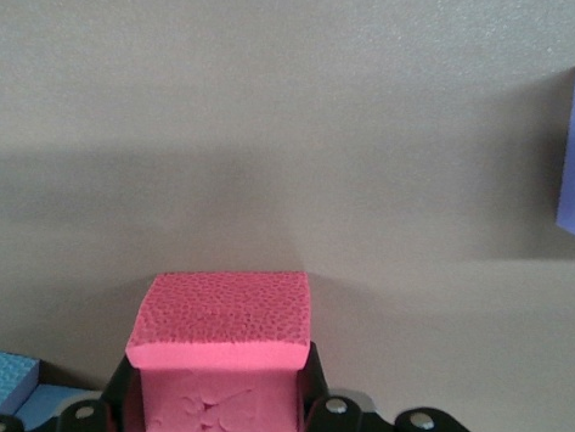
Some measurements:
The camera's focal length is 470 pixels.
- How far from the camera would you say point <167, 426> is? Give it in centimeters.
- 13.8 centimeters
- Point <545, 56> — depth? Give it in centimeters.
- 17.0 centimeters
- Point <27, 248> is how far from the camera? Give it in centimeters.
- 18.8 centimeters
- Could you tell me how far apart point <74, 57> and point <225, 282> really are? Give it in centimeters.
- 10.2 centimeters
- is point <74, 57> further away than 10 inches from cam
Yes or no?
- no
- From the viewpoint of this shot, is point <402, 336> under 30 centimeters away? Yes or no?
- yes
